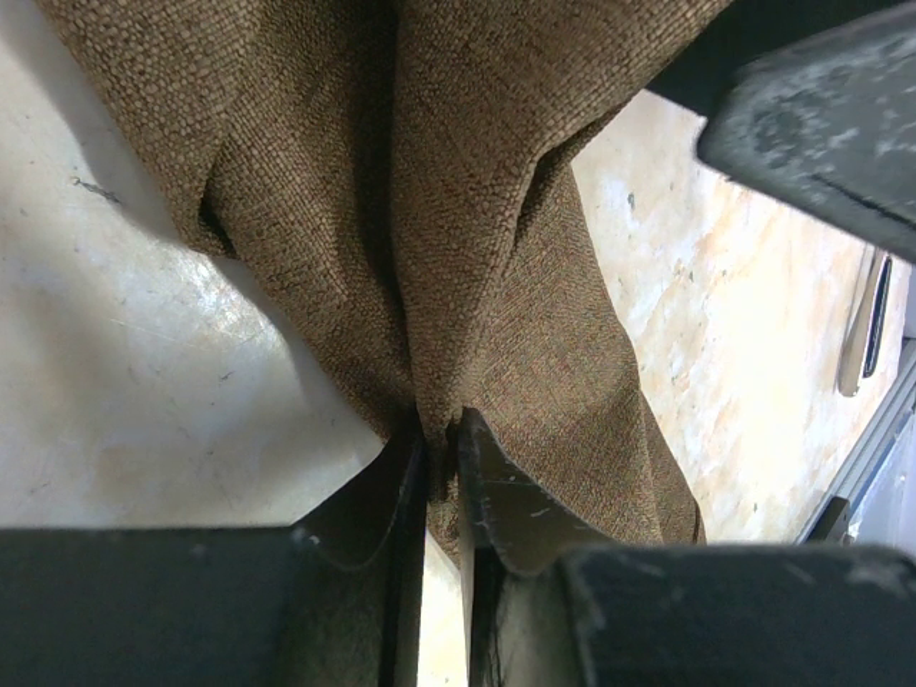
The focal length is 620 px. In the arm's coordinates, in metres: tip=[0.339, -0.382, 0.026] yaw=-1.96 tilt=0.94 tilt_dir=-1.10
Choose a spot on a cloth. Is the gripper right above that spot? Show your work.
Cloth: pixel (358, 132)
Going straight down, the gripper lands at: (442, 423)
Error right in the picture ≈ -0.024 m
Error up in the picture ≈ 0.065 m
Picture right, in the arm's axes = (cos(yaw), sin(yaw)) = (cos(-1.96), sin(-1.96)) = (-0.379, -0.925)
Picture up, in the arm's axes = (-sin(yaw), cos(yaw)) = (0.925, -0.379)
Move = error right × picture right + error up × picture up = -0.024 × (-0.379, -0.925) + 0.065 × (0.925, -0.379) = (0.069, -0.002) m
Goal = tip + move = (0.339, -0.382) + (0.069, -0.002) = (0.408, -0.384) m
Length of the move = √(0.069² + (-0.002)²) = 0.069 m
Lined up (within 0.02 m)? 0.069 ≥ 0.02, so no
